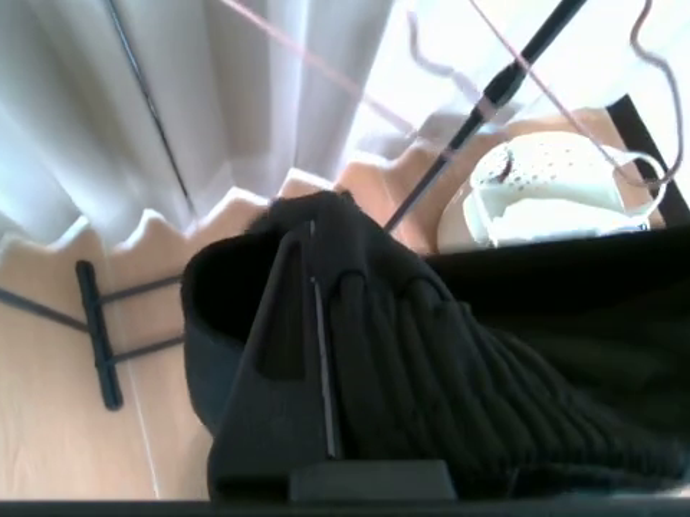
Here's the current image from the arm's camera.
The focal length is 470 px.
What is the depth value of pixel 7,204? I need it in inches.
It's about 35 inches away.

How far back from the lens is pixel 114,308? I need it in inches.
Looks like 47 inches.

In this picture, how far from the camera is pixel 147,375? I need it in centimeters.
Roughly 116 centimeters.

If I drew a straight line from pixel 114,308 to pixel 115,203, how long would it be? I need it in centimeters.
About 31 centimeters.

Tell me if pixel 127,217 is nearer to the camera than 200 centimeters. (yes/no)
yes

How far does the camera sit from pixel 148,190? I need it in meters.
Looks like 1.07 meters.

